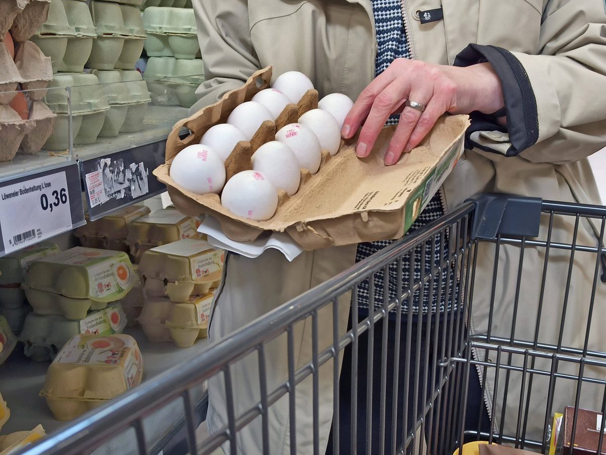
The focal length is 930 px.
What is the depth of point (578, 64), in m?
0.798
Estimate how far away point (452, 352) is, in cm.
86.8
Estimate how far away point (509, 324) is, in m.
0.890
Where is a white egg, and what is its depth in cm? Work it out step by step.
Pixel: (250, 196)
Opposite edges: (224, 186), (276, 206)
Apparent size = sqrt((276 - 224)^2 + (206 - 186)^2) = 56 px
Actual size ≈ 4.4 cm
Distance = focal length * actual size / apparent size = 930 * 4.4 / 56 = 73.1 cm
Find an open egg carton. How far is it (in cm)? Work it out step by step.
Pixel: (327, 190)
Opposite edges: (155, 169), (437, 185)
Apparent size = sqrt((437 - 155)^2 + (185 - 169)^2) = 282 px
Actual size ≈ 23.4 cm
Distance = focal length * actual size / apparent size = 930 * 23.4 / 282 = 77.2 cm
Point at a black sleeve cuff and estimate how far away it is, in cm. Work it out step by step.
Pixel: (511, 93)
Opposite edges: (481, 45), (533, 144)
Apparent size = sqrt((533 - 481)^2 + (144 - 45)^2) = 112 px
Actual size ≈ 9.4 cm
Distance = focal length * actual size / apparent size = 930 * 9.4 / 112 = 78.1 cm
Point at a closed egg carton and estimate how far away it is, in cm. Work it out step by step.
Pixel: (84, 274)
Opposite edges: (28, 274), (133, 274)
Apparent size = 133 - 28 = 105 px
Actual size ≈ 14.0 cm
Distance = focal length * actual size / apparent size = 930 * 14.0 / 105 = 124.0 cm
